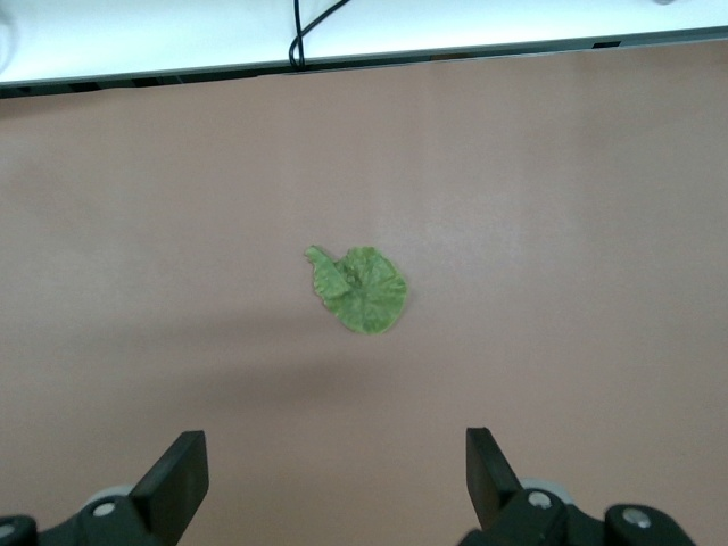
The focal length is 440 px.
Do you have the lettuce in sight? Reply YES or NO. YES
